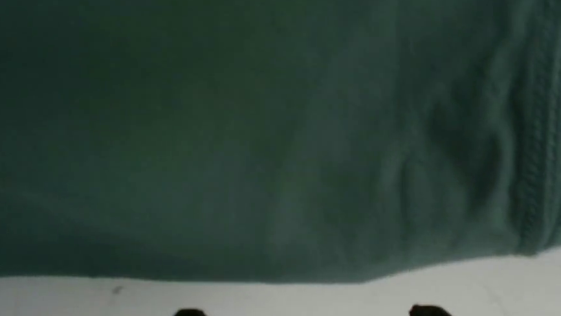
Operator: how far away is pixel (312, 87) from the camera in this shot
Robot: 17cm from the camera.
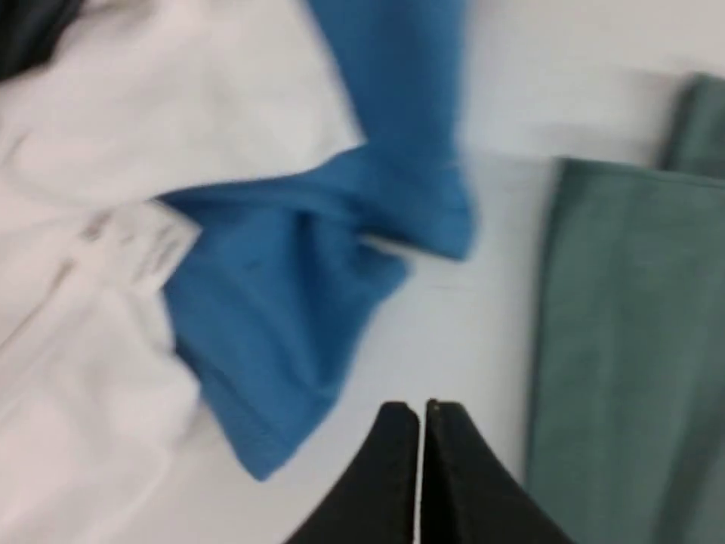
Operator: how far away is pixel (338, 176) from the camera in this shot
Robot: 21cm from the camera.
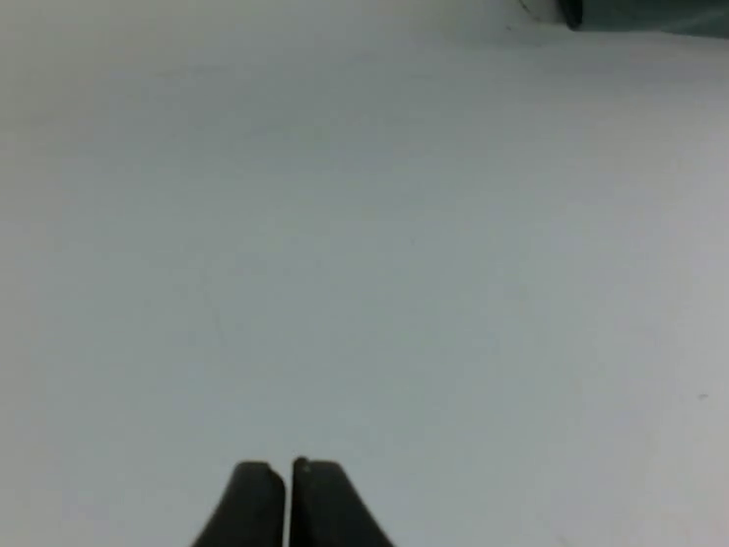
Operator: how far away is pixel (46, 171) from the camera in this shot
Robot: 34cm from the camera.
